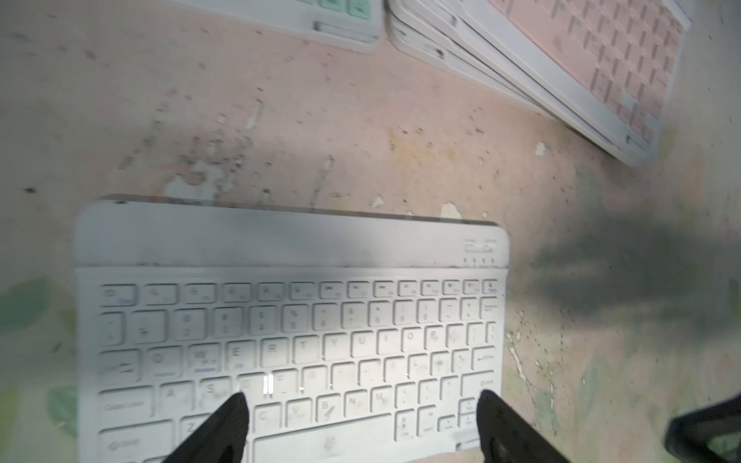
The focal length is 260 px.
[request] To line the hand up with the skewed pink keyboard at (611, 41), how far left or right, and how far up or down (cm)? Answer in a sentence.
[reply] The in-plane displacement between the gripper axis and the skewed pink keyboard at (611, 41) amounts to 17.7 centimetres to the right and 12.4 centimetres up.
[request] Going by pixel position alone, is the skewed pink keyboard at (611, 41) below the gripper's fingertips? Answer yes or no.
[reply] No.
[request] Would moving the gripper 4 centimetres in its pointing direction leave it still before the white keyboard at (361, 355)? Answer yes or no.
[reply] yes
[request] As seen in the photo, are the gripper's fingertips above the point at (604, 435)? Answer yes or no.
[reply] Yes.
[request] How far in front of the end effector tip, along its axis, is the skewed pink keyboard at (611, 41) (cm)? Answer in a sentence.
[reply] Only counting the approach direction, the skewed pink keyboard at (611, 41) is forward of the fingertip plane by 16.5 centimetres.
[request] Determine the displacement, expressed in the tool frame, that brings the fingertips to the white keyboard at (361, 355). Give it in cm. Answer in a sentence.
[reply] In the end effector's own frame, reaching the white keyboard at (361, 355) takes a move of 0.2 centimetres to the left, 4.5 centimetres down and 5.1 centimetres forward.
